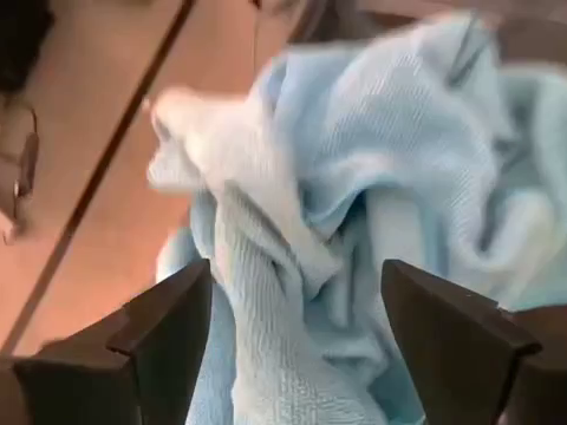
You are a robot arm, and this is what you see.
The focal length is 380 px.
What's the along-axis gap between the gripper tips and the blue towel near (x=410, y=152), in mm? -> 63 mm.
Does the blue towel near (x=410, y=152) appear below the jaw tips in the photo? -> No.
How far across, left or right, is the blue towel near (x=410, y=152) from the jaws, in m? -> 0.050 m to the right to line up with the blue towel near (x=410, y=152).
